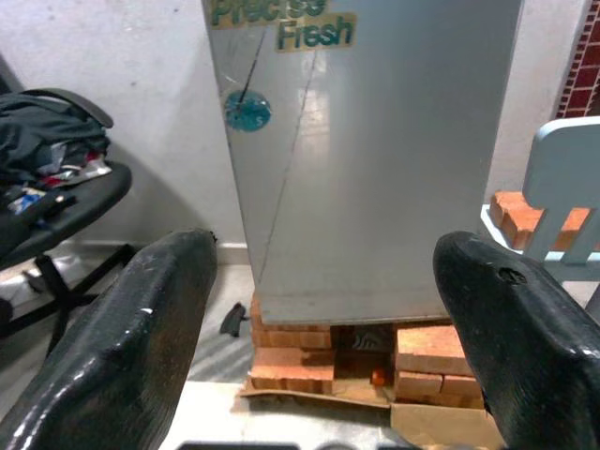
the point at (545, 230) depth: 73.4 cm.
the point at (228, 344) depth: 105.5 cm.
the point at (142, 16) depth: 97.0 cm.
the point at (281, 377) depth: 87.5 cm.
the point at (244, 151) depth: 60.3 cm.
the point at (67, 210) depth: 89.1 cm.
